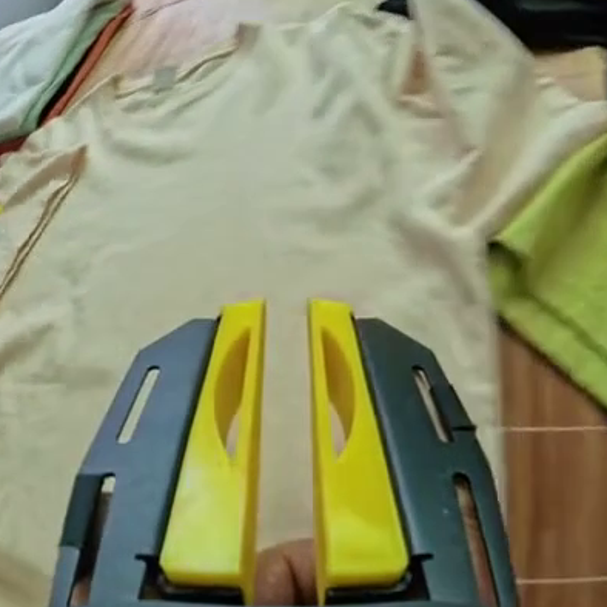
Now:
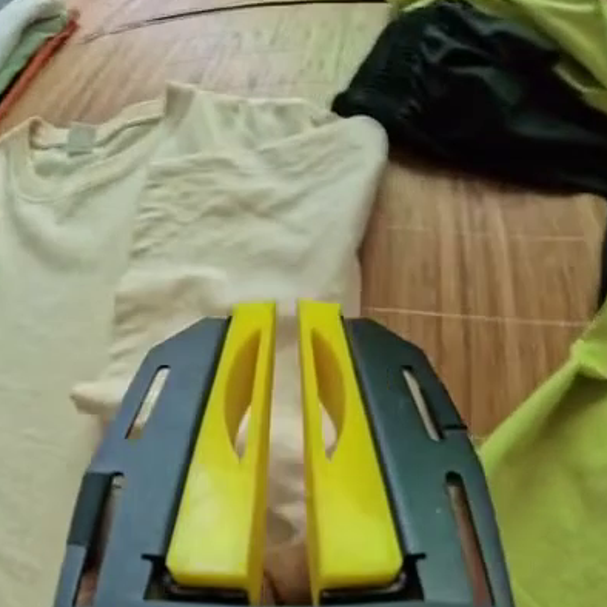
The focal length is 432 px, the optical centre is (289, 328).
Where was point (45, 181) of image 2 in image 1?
[135, 114]
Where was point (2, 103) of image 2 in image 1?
[79, 73]
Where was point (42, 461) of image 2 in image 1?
[164, 290]
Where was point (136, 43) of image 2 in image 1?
[195, 9]
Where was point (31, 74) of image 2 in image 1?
[102, 47]
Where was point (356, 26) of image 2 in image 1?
out of view
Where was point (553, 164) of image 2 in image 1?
[561, 29]
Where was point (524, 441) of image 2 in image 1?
[571, 187]
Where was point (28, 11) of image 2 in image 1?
out of view
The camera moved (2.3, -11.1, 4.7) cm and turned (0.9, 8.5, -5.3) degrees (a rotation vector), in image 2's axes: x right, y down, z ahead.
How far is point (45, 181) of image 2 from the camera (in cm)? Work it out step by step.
In image 1: (135, 114)
Lens distortion: too large to triangulate
Depth by eye ~ 35.3 cm
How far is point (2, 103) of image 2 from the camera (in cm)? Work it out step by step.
In image 1: (79, 73)
Lens distortion: too large to triangulate
Depth by eye ~ 45.2 cm
